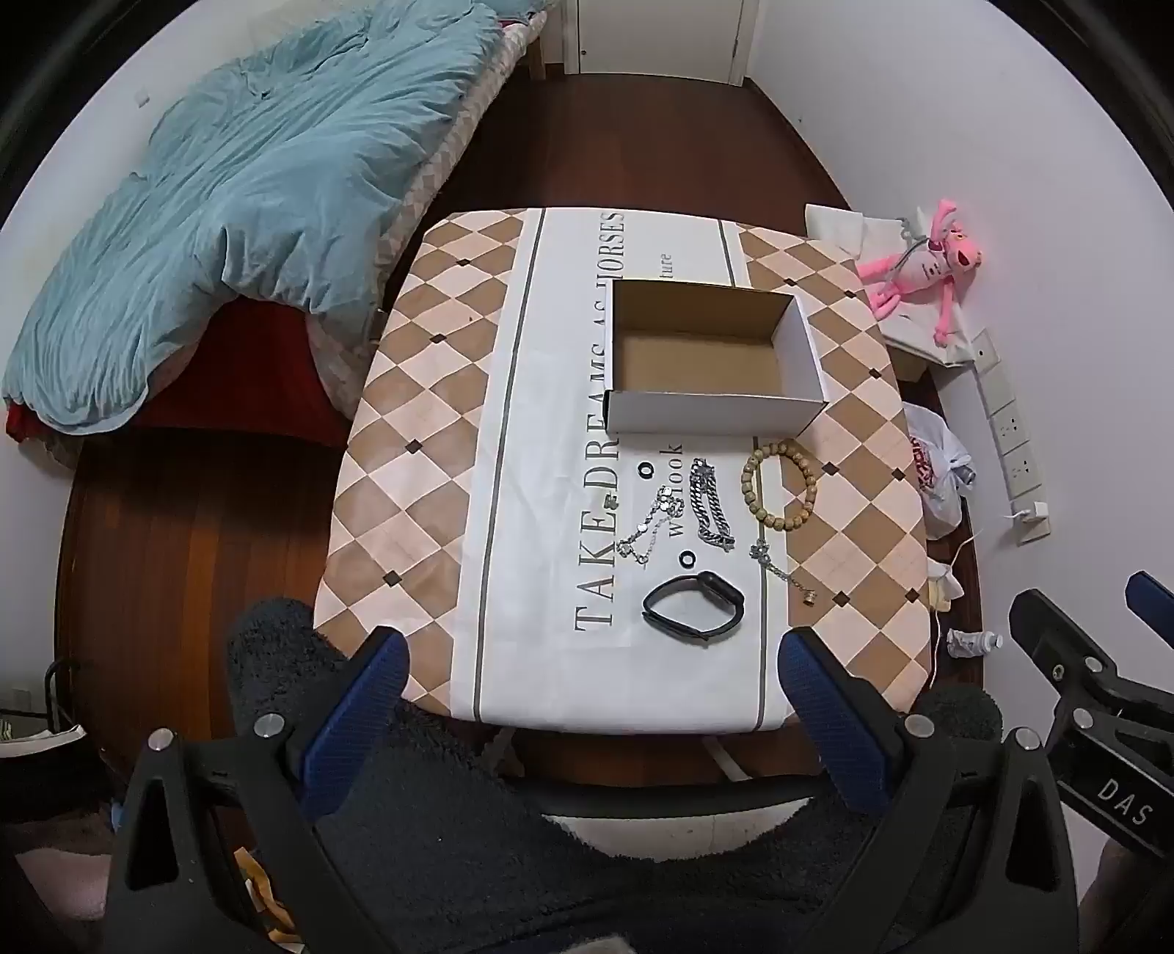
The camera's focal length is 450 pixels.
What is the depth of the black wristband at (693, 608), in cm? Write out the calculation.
Actual span ~ 5.1 cm
Edges: (693, 574), (693, 638)
Span in pixels = 638 - 574 = 64 px
Distance = focal length * actual span / span in pixels = 450 * 5.1 / 64 = 35.9 cm
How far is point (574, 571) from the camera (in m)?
0.350
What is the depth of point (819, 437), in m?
0.388
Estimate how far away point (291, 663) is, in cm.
29.2
